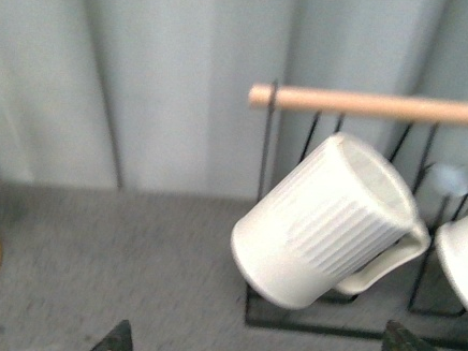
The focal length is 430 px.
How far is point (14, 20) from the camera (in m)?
0.33
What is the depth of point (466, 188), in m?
0.25
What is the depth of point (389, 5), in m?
0.32
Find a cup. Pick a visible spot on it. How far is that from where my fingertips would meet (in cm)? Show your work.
Where the fingertips would meet: at (249, 332), depth ≈ 10.0 cm
Cup: at (339, 222), depth ≈ 24.3 cm
Ahead = object depth - fingertip depth = 24.3 - 10.0 = 14.3 cm
Right of the fingertips ≈ 6.3 cm
Down from the fingertips ≈ -3.0 cm
Distance = sqrt(ahead^2 + right^2 + down^2) = sqrt(14.3^2 + 6.3^2 + (-3.0)^2) = 15.9 cm
